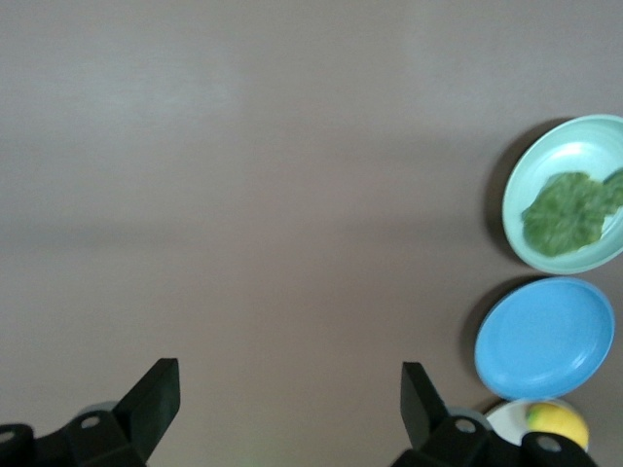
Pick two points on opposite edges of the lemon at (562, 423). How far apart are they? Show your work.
True size ≈ 9.6 cm
Endpoints: (526, 411), (588, 433)
Size in the image = √((588 - 526)² + (433 - 411)²) = 66 px
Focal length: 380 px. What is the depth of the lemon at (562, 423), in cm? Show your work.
Distance = focal length · true size / size in the image = 380 · 9.6 / 66 = 55.3 cm
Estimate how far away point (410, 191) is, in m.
0.48
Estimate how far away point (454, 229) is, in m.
0.50
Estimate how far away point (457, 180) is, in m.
0.48
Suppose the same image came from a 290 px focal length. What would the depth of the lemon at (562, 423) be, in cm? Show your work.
Distance = focal length · true size / size in the image = 290 · 9.6 / 66 = 42.2 cm
